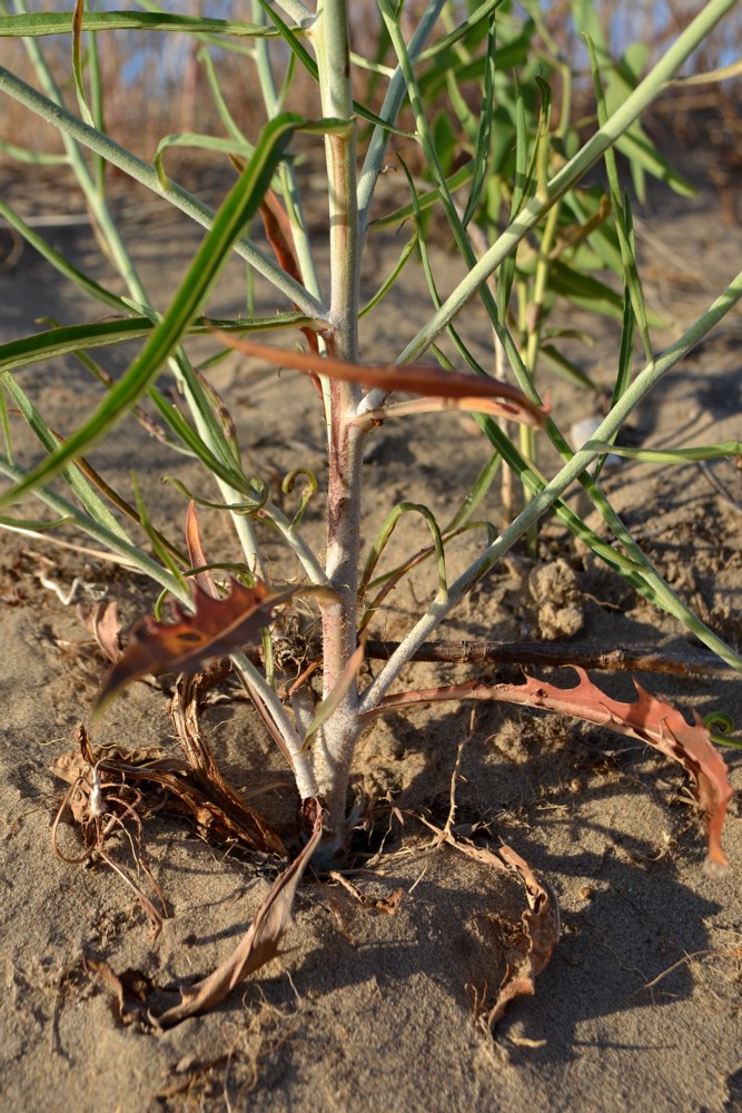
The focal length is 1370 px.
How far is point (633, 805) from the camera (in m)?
0.317
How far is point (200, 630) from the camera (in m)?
0.228
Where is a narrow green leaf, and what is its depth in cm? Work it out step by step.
Pixel: (484, 129)
Edges: (466, 225), (493, 13)
Apparent span = √((493 − 466)² + (225 − 13)²) = 214 px
True span ≈ 4.3 cm
Depth = focal length × true span ÷ apparent span = 1370 × 4.3 ÷ 214 = 27.5 cm
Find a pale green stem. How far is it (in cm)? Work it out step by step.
Pixel: (280, 725)
Edges: (241, 653), (316, 795)
Apparent span = √((316 − 241)² + (795 − 653)²) = 161 px
True span ≈ 3.4 cm
Depth = focal length × true span ÷ apparent span = 1370 × 3.4 ÷ 161 = 28.9 cm
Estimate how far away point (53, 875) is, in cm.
27.9
